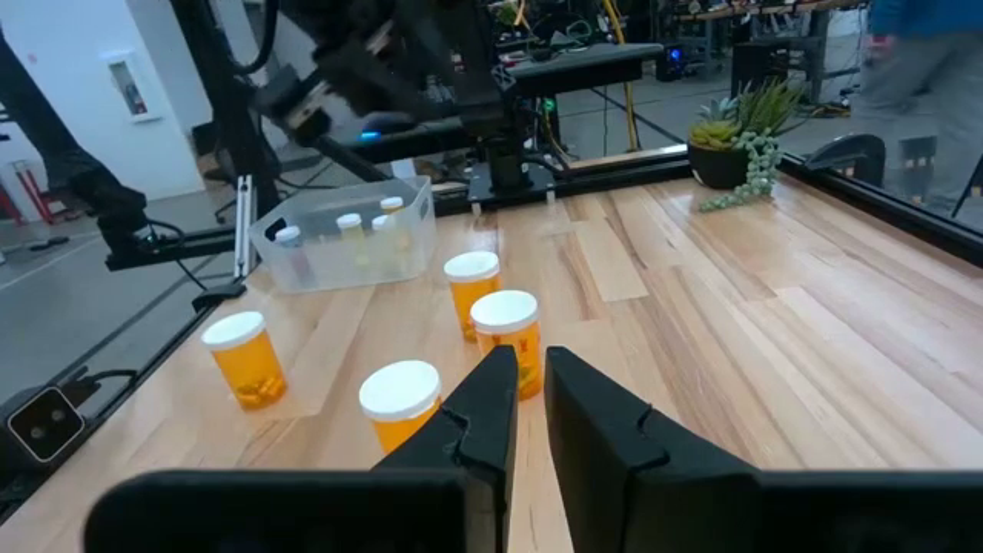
**Question:** How far do the arm's fingertips sit from the round white cap near 240,327?
**Answer:** 33.7 cm

